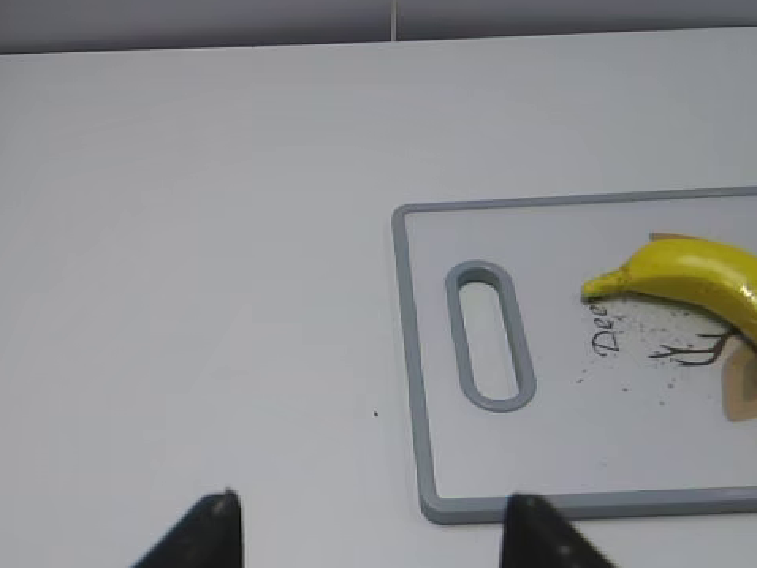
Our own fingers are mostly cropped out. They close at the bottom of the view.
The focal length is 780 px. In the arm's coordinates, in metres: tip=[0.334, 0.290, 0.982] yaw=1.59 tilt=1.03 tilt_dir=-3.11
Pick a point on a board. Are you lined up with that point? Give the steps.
Board: at (425, 353)
Spot straight below the gripper: below the image
Error right in the image ≈ 0.030 m
Error up in the image ≈ 0.216 m
Image right, in the arm's axes = (cos(yaw), sin(yaw)) = (cos(1.59), sin(1.59)) = (-0.019, 1.000)
Image up, in the arm's axes = (-sin(yaw), cos(yaw)) = (-1.000, -0.019)
Move = error right × image right + error up × image up = 0.030 × (-0.019, 1.000) + 0.216 × (-1.000, -0.019) = (-0.217, 0.026) m
Goal = tip + move = (0.334, 0.290) + (-0.217, 0.026) = (0.117, 0.316) m
Length of the move = √((-0.217)² + 0.026²) = 0.219 m
Lined up (within 0.02 m)? 0.219 ≥ 0.02, so no
